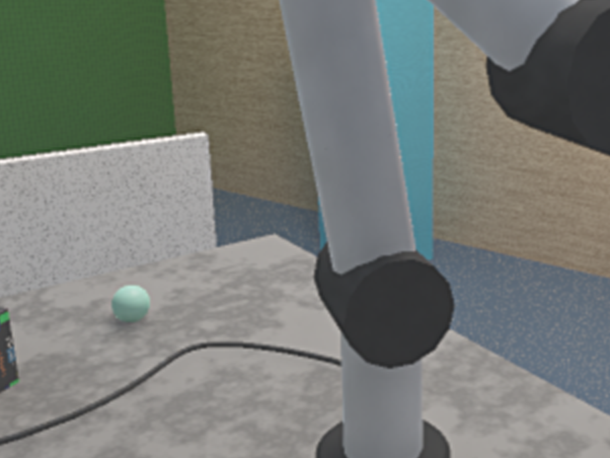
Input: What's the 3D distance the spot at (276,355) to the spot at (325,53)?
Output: 15.9 in
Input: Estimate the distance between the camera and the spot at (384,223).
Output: 18.3 in
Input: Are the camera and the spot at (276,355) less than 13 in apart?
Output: no
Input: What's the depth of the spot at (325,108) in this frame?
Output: 17.4 in
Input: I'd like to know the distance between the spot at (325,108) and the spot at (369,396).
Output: 7.7 in
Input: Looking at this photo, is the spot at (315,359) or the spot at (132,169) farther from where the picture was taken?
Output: the spot at (132,169)
